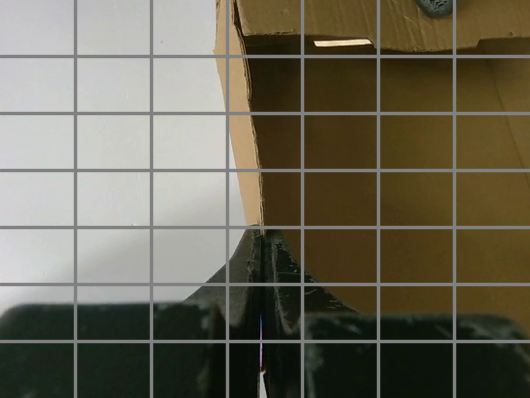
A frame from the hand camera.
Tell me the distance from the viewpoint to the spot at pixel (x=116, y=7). 17.0 inches
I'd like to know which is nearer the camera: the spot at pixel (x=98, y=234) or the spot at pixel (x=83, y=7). The spot at pixel (x=83, y=7)
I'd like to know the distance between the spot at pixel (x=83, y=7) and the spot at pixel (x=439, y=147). 16.3 inches
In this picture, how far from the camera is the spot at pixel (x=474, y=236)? 8.4 inches
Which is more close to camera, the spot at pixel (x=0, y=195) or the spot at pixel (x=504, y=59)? The spot at pixel (x=504, y=59)
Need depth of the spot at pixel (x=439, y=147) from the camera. 8.5 inches
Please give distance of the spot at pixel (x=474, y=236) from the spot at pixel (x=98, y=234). 21.8 inches
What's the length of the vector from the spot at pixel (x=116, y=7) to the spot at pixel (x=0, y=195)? 11.9 inches
